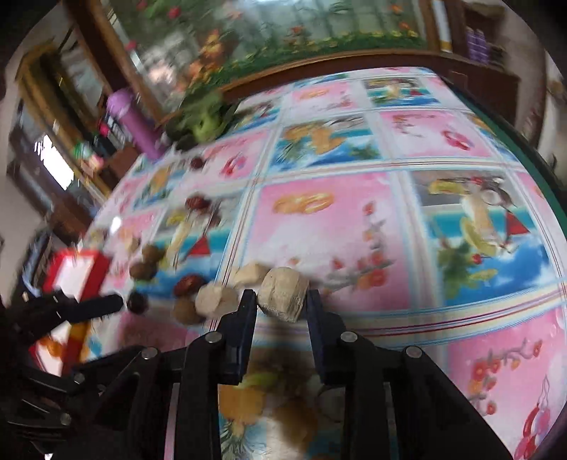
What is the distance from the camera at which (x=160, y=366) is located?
6.1cm

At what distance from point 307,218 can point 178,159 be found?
34.1cm

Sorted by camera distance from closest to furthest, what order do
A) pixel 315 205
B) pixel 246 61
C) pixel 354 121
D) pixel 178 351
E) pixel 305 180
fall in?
pixel 178 351 < pixel 315 205 < pixel 305 180 < pixel 354 121 < pixel 246 61

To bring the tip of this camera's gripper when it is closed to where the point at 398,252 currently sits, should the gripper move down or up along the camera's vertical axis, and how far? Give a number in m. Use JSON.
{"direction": "up", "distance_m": 0.027}

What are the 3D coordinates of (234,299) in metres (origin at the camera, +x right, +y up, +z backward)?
(-0.032, -0.041, -0.142)

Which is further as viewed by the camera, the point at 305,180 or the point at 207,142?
the point at 207,142

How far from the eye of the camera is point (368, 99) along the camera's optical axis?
0.287 m

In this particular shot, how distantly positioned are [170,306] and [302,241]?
0.421ft

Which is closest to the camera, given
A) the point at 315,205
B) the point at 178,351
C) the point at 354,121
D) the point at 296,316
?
the point at 178,351

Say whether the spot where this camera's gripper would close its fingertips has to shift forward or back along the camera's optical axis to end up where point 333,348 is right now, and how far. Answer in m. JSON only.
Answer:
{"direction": "back", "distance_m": 0.054}

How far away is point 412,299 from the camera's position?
0.366ft

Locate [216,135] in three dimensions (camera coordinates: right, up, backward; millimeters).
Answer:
(-120, 192, -360)

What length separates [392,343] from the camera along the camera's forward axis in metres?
0.101

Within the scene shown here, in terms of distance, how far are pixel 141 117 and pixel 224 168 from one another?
35.0 centimetres

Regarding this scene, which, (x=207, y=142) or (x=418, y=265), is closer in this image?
(x=418, y=265)

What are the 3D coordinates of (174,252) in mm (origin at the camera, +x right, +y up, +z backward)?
(-112, -14, -211)

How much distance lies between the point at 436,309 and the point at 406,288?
25mm

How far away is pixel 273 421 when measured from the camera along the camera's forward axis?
0.308ft

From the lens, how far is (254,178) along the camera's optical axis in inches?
9.34

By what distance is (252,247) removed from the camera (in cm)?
17.8

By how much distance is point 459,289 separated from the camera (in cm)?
10.1

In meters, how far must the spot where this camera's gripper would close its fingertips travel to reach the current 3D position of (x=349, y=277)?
0.045

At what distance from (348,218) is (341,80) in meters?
0.363

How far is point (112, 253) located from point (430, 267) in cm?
39.9

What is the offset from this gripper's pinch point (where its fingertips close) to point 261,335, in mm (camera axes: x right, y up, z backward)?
(-14, -26, -2)

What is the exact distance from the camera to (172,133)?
1.123 ft
